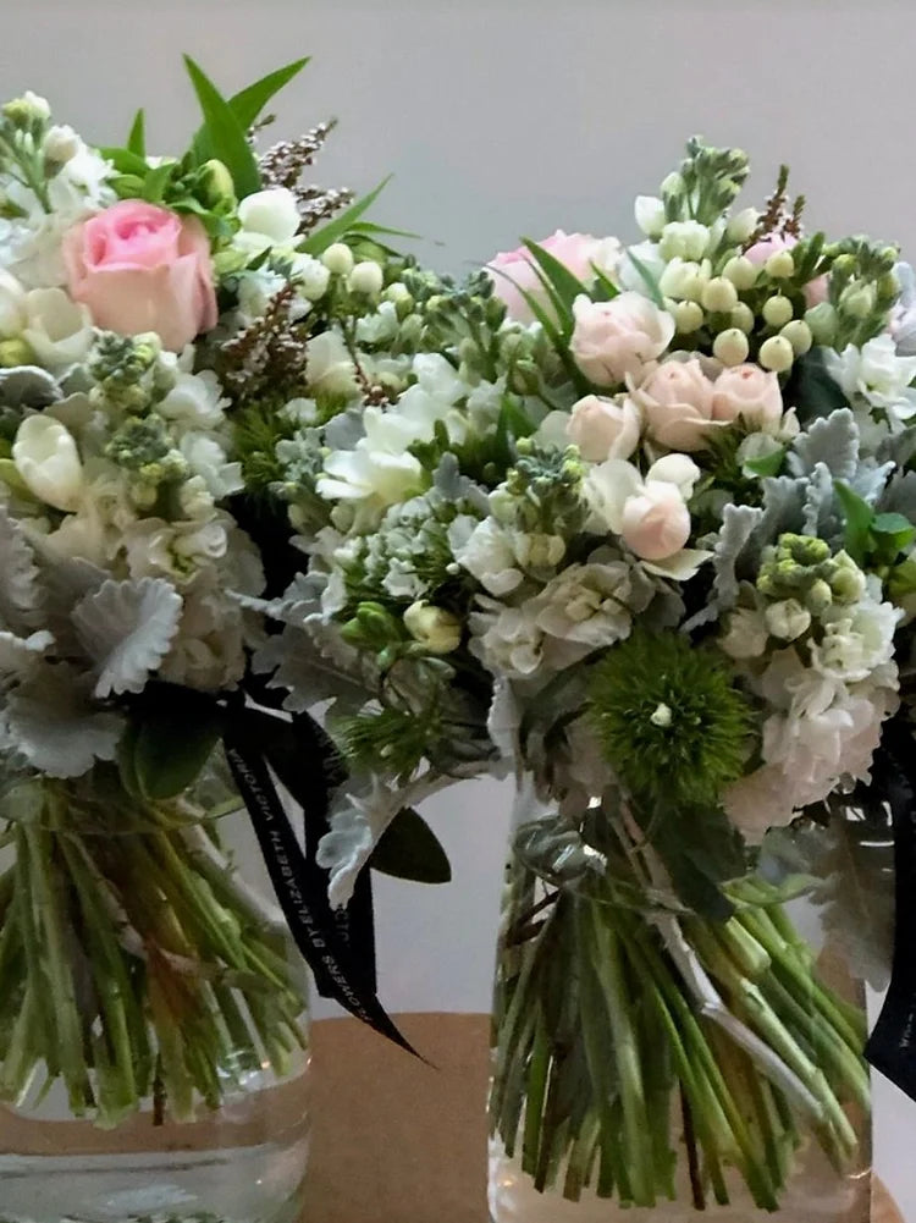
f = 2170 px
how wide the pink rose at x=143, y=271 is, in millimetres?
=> 68 mm.
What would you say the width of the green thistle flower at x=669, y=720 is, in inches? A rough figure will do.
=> 3 in.
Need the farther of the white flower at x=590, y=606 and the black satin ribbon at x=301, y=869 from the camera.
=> The black satin ribbon.
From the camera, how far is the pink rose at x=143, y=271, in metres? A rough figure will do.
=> 0.87 m.
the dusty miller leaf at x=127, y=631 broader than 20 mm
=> Yes.
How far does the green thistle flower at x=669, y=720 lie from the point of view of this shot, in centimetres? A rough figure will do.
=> 77 cm.
